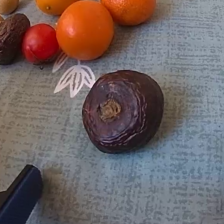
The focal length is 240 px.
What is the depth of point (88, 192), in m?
0.106
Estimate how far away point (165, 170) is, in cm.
11.0
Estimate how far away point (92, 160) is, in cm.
11.5
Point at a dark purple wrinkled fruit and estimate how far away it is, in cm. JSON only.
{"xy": [123, 111], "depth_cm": 10.6}
